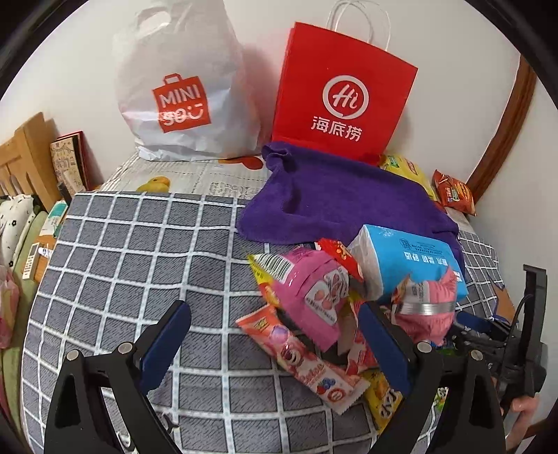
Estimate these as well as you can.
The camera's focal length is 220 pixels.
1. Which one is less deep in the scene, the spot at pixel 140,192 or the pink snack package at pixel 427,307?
The pink snack package at pixel 427,307.
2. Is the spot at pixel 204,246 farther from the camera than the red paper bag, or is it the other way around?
The red paper bag.
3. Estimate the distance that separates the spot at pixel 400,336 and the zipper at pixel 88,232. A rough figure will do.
I don't see any zipper in this image.
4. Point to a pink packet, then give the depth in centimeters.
310,293, 14 cm
